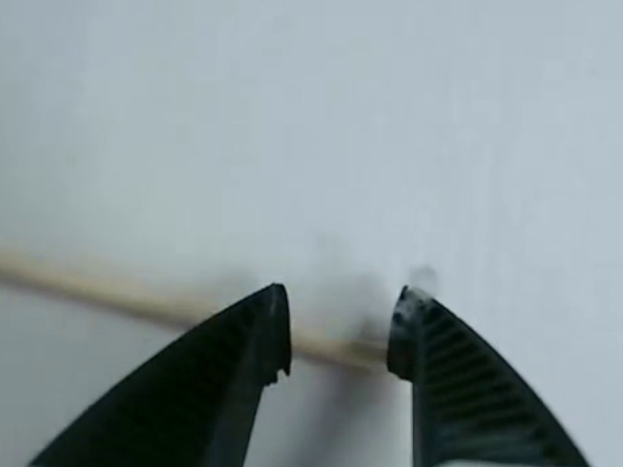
Range to the chopstick near [76, 278] (centimetres)?
It's about 15.3 cm away.

is the spot at [501, 379] behind the spot at [183, 27] depth-wise
No.

Range to the spot at [146, 188] (centimetres)?
Looks like 16.0 cm.

Please determine how far apart the chopstick near [76, 278] and the spot at [591, 420] are. [centimetres]
Somewhere around 13.3 cm.

how far away is the spot at [562, 164] from the camera in this shot
[centimetres]
It's roughly 17.2 cm from the lens.

Let me know whether the spot at [41, 142] is farther from the camera than 27 cm.
No.

Give me the depth of the spot at [591, 420]. [centimetres]
Maybe 15.5 cm.

